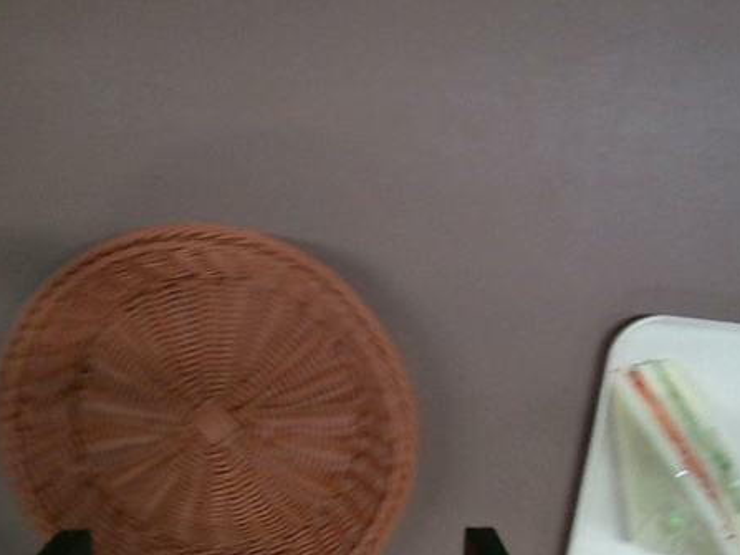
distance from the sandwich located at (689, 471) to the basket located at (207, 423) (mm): 367
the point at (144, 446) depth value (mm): 476
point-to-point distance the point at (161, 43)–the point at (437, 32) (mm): 188
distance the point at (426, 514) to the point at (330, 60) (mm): 344
